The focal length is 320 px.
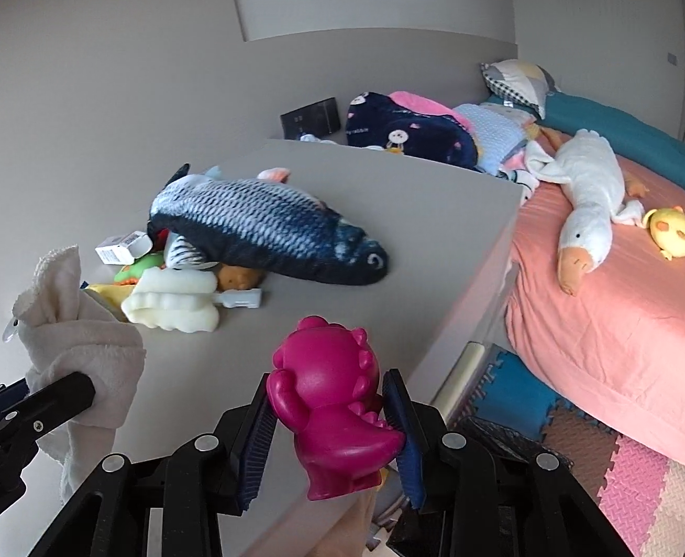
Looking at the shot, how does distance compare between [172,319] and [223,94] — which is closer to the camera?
[172,319]

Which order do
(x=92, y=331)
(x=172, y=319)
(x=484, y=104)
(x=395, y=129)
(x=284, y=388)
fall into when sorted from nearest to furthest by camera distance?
(x=284, y=388) < (x=92, y=331) < (x=172, y=319) < (x=395, y=129) < (x=484, y=104)

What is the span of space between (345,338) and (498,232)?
244mm

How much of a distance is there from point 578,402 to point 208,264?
1034 mm

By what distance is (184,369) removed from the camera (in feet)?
0.693

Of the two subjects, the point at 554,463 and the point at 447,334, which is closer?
the point at 554,463

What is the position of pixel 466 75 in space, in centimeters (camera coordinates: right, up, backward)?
(58.9, 97.0, -122.0)

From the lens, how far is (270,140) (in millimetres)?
593

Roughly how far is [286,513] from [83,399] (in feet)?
0.389

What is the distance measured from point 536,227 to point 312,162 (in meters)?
0.598

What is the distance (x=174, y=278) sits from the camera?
0.234 m

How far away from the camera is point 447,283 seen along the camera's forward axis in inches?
9.61

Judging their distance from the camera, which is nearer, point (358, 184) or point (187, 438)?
point (187, 438)

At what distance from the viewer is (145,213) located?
1.462 ft

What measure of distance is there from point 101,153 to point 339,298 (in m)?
0.442

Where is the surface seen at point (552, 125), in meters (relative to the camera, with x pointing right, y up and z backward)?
(1.113, 0.829, -1.294)

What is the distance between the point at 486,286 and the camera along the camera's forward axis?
1.110ft

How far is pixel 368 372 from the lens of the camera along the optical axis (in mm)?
101

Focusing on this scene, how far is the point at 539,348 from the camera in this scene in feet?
2.467

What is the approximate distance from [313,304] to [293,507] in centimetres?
14.7

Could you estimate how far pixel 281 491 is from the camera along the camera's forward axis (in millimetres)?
144

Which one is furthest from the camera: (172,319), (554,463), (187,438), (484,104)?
(484,104)

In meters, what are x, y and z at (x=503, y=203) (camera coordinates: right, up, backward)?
(0.180, 0.087, -0.323)
